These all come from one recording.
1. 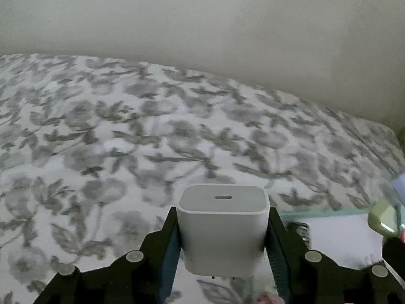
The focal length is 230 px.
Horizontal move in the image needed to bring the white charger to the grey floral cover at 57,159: left.
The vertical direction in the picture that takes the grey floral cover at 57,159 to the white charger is down.
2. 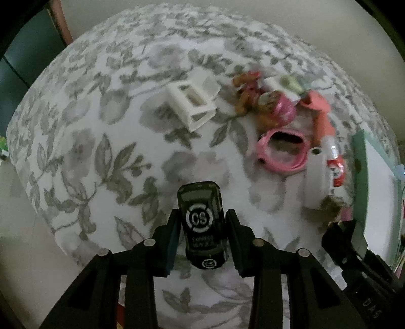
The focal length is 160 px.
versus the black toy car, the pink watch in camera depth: farther
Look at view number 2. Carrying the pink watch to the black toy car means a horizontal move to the left in the frame.
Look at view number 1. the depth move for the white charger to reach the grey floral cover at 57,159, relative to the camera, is farther
